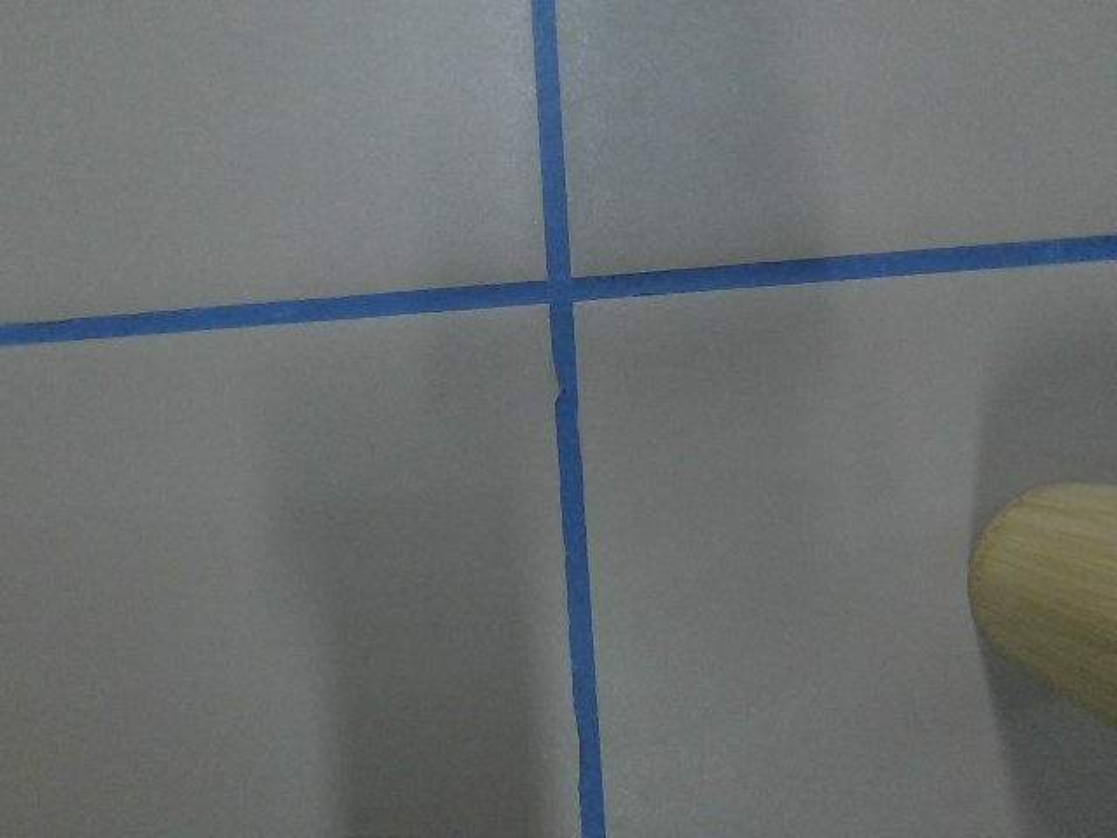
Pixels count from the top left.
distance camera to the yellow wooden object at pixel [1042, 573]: 28.0 centimetres
